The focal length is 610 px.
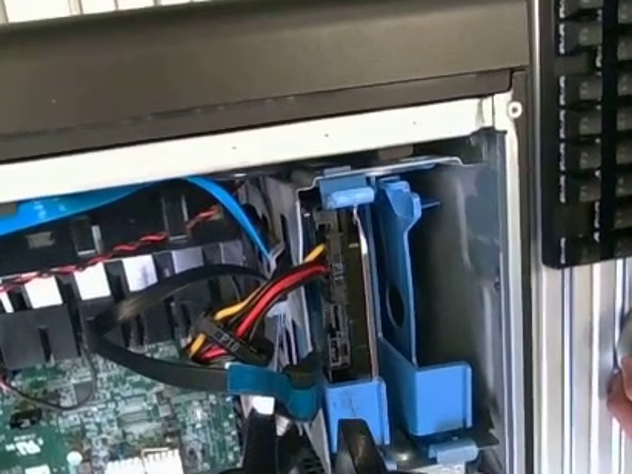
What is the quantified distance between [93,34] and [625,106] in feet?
1.005

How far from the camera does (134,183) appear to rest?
17.6cm

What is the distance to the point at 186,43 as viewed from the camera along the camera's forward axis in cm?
17.3

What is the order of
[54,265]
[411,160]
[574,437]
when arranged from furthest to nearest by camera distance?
[574,437], [54,265], [411,160]

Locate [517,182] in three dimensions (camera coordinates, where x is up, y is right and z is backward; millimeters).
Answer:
(18, 66, -207)

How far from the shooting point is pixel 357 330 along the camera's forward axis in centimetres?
22.0

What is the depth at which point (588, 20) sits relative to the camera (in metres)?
0.349

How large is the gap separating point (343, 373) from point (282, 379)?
0.225 feet

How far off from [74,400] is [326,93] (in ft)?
0.810

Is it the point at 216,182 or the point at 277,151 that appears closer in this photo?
the point at 277,151

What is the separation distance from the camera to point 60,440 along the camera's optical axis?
0.334 m

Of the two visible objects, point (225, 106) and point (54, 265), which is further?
point (54, 265)

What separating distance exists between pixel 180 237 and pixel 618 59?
269mm

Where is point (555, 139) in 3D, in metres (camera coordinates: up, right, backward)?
(0.056, 0.139, -0.369)

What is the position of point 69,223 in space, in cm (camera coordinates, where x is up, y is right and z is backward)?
(0.5, -9.8, -23.4)

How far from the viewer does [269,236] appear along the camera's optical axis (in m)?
0.260

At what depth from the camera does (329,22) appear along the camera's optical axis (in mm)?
183

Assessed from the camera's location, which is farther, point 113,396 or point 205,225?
point 113,396

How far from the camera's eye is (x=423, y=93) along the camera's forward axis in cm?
19.1

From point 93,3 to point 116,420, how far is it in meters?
0.234

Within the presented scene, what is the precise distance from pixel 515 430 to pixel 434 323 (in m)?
0.064

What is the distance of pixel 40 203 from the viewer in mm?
176

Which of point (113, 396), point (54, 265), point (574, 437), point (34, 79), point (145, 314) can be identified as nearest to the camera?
point (34, 79)
